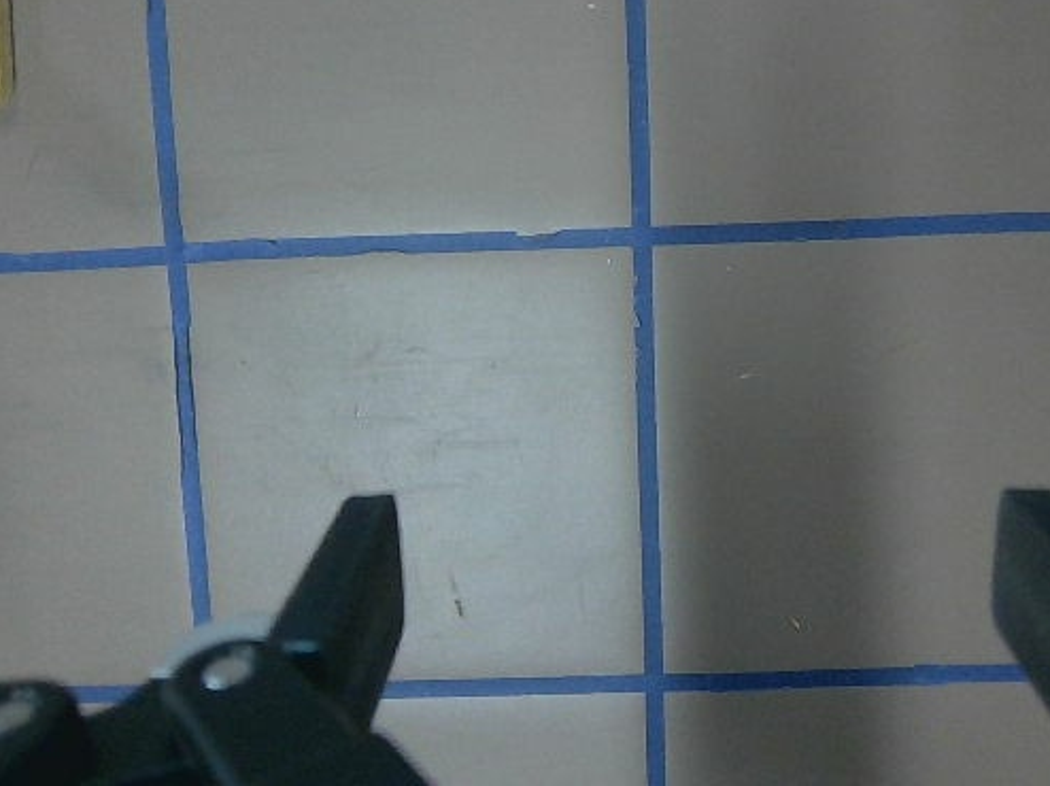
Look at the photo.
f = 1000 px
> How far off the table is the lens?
~19.9 inches
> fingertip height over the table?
~13.8 inches
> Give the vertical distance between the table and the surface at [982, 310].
~0.0 inches
